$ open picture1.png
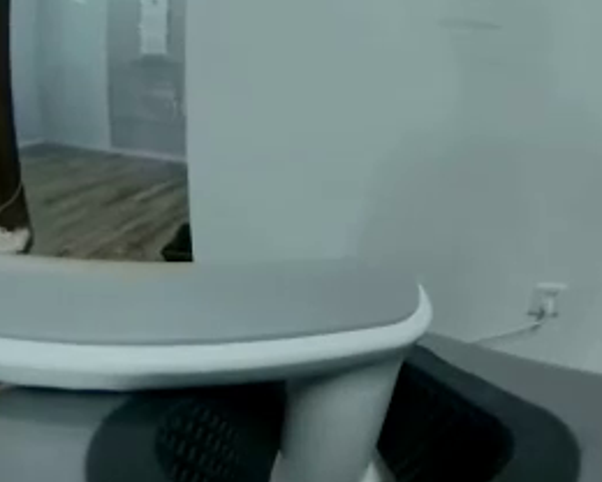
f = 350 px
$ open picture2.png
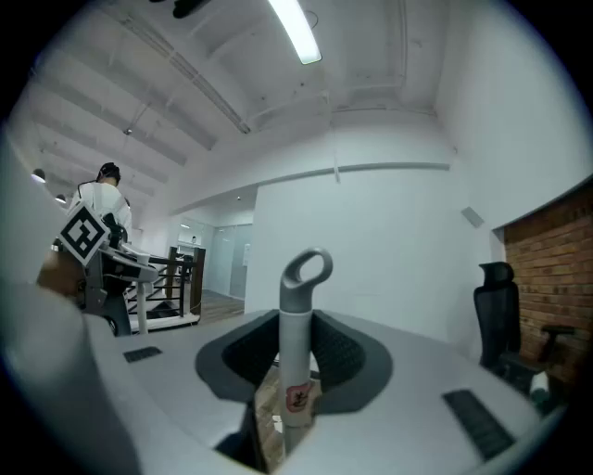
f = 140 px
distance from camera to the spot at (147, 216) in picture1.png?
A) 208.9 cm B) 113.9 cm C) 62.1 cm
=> A)
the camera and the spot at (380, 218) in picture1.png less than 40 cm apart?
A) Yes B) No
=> B)
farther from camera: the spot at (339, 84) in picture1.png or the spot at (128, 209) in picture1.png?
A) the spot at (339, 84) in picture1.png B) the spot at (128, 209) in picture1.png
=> B)
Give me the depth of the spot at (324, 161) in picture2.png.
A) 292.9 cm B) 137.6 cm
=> B)
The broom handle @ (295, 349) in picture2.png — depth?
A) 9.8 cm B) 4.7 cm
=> A)
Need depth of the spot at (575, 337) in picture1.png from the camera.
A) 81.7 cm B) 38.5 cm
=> A)
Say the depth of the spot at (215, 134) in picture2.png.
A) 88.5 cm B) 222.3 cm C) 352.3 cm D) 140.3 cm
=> B)
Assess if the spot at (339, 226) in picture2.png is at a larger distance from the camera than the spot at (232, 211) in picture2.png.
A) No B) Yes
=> A)
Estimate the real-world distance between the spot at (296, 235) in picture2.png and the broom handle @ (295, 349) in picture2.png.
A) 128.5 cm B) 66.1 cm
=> A)
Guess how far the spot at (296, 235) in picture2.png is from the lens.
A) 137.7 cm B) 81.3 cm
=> A)
